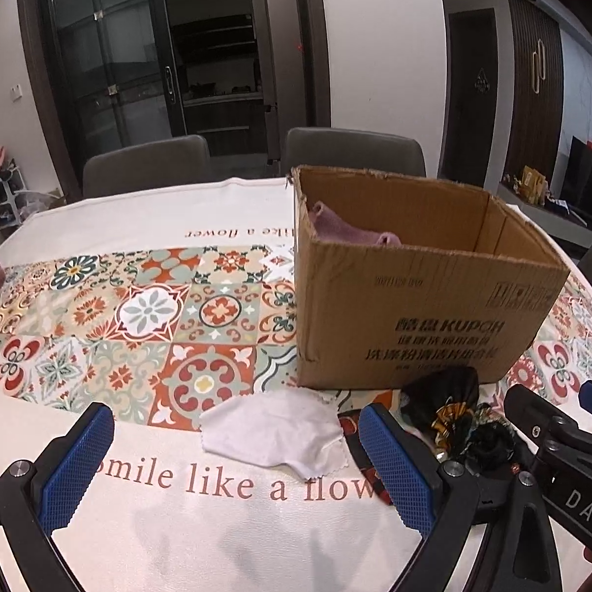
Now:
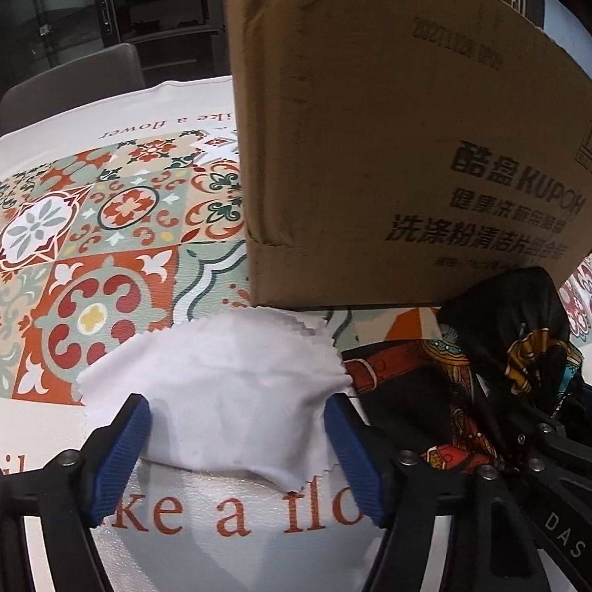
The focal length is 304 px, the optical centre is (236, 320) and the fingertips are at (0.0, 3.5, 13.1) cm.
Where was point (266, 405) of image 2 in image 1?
[299, 436]
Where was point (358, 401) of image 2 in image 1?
[345, 439]
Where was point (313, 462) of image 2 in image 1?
[318, 468]
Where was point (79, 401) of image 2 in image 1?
[197, 429]
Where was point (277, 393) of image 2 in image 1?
[305, 431]
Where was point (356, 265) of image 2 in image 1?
[351, 370]
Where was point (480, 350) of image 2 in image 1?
[419, 412]
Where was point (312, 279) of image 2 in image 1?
[329, 376]
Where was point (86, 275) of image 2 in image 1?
[197, 356]
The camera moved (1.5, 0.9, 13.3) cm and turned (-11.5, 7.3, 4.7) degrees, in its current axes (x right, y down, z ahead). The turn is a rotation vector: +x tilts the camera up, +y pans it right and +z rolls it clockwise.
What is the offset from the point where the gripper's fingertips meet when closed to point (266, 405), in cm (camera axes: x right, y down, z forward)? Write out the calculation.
Match in image 1: (299, 436)
Lens distortion: too large to triangulate
Depth ~ 12.6 cm
Right of the camera = (x - centre x) * depth / focal length = (266 - 236) * 12.6 / 304 = 1.2 cm
Down from the camera = (y - centre y) * depth / focal length = (405 - 320) * 12.6 / 304 = 3.5 cm
Offset = (right, down, depth) - fingertips = (1.2, 3.5, 12.6) - (0.0, 3.5, 13.1) = (1.2, 0.0, -0.5) cm
If I closed now, would that point be between the fingertips? yes
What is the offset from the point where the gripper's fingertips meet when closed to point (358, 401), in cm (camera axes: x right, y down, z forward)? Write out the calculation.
Match in image 1: (345, 439)
Lens distortion: too large to triangulate
Depth ~ 12.3 cm
Right of the camera ~ 5.4 cm
Down from the camera ~ 3.6 cm
Offset = (right, down, depth) - fingertips = (5.4, 3.6, 12.3) - (0.0, 3.5, 13.1) = (5.4, 0.1, -0.8) cm
If I closed now, would that point be between the fingertips? no
